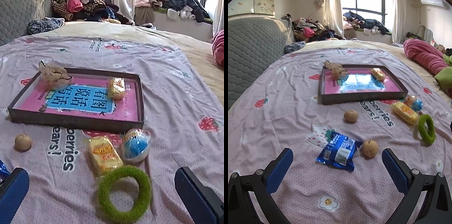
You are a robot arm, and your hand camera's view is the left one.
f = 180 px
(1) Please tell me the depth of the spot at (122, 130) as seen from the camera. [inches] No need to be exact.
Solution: 14 in
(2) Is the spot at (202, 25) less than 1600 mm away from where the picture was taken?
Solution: nope
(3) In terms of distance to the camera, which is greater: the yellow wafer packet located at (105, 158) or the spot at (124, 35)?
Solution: the spot at (124, 35)
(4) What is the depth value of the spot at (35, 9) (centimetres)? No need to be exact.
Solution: 119 cm
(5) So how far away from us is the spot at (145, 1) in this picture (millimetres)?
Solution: 2276 mm
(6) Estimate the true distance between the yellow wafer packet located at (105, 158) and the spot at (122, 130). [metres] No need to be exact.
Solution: 0.10 m
